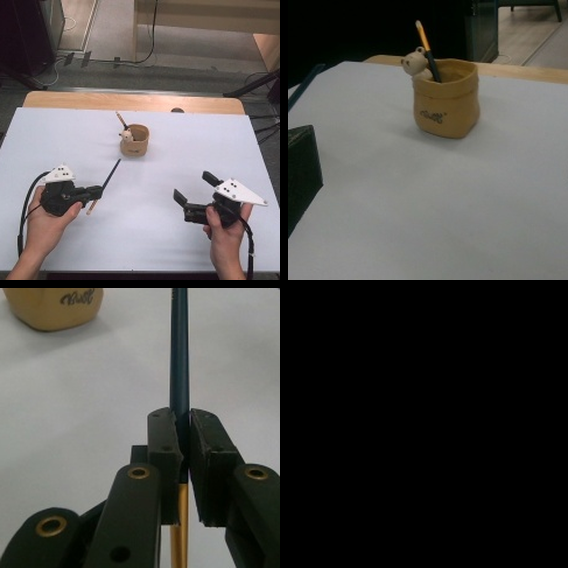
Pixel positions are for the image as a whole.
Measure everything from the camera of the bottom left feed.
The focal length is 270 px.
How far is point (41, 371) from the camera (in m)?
0.21
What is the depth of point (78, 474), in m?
0.17
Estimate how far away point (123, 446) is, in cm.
19.4
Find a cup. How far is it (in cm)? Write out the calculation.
Position in the image: (53, 302)
Opposite edges: (10, 305), (99, 305)
Span in pixels = 99 - 10 = 89 px
Physical span ≈ 7.5 cm
Distance = focal length × physical span / span in pixels = 270 × 7.5 / 89 = 22.8 cm
